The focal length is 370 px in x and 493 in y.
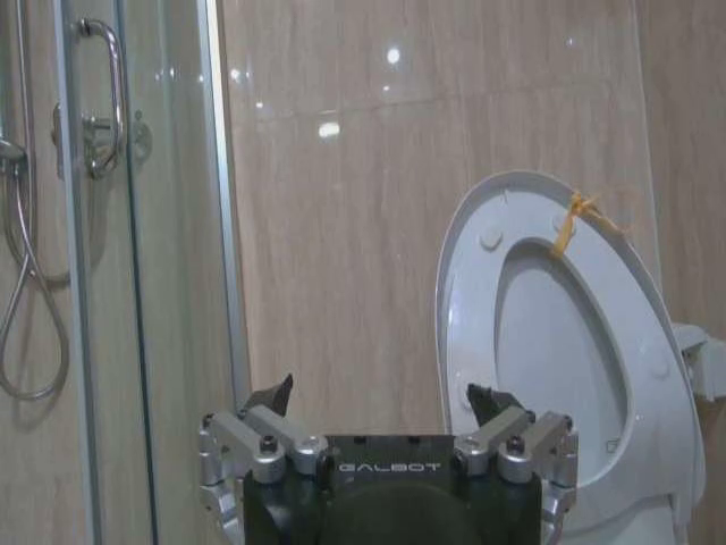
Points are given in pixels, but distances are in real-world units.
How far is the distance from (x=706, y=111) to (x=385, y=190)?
28.90 inches

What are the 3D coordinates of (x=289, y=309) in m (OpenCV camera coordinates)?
(-0.187, 0.056, 0.901)

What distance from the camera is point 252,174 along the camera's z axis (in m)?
0.910

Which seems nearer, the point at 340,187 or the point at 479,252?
the point at 479,252

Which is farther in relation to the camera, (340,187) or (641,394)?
(340,187)

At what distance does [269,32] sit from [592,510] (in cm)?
99.3

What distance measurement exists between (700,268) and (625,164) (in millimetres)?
251

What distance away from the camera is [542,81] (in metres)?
0.960

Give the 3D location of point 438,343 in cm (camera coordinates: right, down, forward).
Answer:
(11.6, 7.9, 59.8)

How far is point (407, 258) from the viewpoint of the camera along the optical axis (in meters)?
0.917

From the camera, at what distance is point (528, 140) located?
3.112 ft

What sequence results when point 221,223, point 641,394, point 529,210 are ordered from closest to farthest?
point 641,394 < point 529,210 < point 221,223

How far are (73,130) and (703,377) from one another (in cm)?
120.7

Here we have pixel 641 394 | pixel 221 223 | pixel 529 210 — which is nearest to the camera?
pixel 641 394

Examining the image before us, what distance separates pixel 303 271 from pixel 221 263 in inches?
7.39

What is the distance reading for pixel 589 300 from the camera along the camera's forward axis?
647 millimetres

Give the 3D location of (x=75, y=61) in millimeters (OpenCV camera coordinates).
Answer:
(-375, -210, 474)

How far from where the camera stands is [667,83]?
91.4 centimetres

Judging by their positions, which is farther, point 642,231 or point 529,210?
point 642,231

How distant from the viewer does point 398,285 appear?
2.991 ft

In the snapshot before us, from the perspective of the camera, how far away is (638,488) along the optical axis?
1.774 ft

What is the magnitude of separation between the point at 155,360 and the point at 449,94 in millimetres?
793

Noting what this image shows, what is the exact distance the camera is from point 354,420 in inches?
34.74
